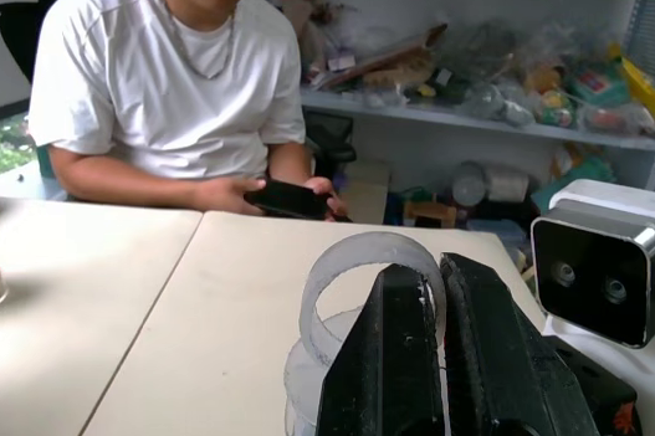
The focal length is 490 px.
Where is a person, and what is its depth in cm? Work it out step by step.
Position in the image: (170, 71)
Opposite edges: (28, 117), (298, 54)
Apparent size = √((298 - 28)² + (117 - 54)²) = 277 px
True size ≈ 49.9 cm
Depth = focal length · true size / apparent size = 490 · 49.9 / 277 = 88.3 cm
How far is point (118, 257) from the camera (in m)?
0.51
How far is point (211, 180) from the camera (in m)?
0.89
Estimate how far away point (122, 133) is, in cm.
88.9
